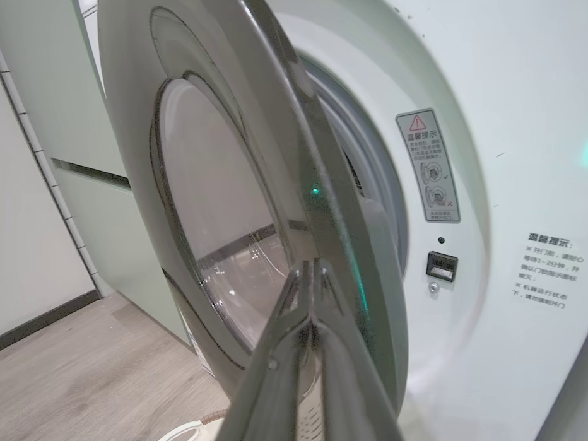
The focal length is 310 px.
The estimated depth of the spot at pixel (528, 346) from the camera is 20 cm.
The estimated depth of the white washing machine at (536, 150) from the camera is 16 cm.
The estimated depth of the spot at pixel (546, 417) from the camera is 21 cm.
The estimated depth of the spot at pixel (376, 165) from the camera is 24 cm.
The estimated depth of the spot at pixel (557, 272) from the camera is 17 cm.
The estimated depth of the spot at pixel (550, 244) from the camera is 17 cm.
